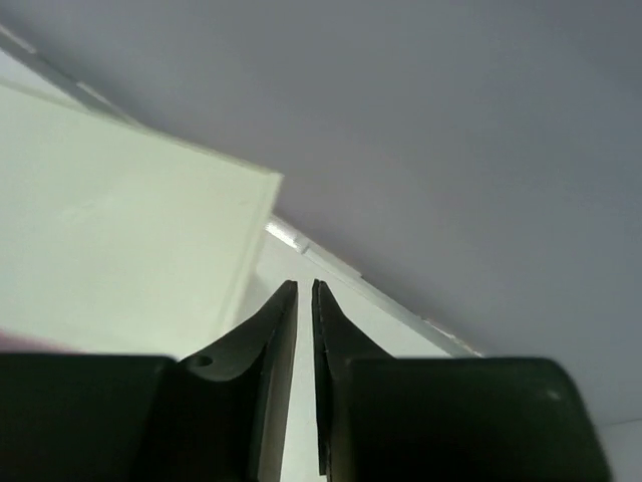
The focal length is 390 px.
i need the depth for the spot at pixel (146, 192)
[cm] Format: JSON
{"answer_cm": 27.2}

How much deeper does the spot at pixel (275, 187) sit in the image than the spot at pixel (91, 322), in cm? Format: JSON
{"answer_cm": 9.3}

Report the point-to-point distance between the spot at pixel (594, 158) and the spot at pixel (423, 66). [cm] Format: JSON
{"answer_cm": 13.7}

Please compute the straight-line distance between the spot at pixel (562, 211) and the spot at pixel (117, 241). [cm] Format: JSON
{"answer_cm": 32.8}

Tell me how far into the scene the spot at pixel (562, 211) sits, measured from the camera. [cm] Format: JSON
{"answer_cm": 31.1}

If I drew a straight line from the spot at pixel (275, 187) to the spot at pixel (91, 322), how long would it be, in cm? Format: JSON
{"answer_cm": 15.8}

Camera distance of the spot at pixel (117, 241), in cm? Format: JSON
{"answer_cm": 24.6}

Looking at this photo, what's the depth of the spot at pixel (594, 158), in cm? Format: JSON
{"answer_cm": 27.3}

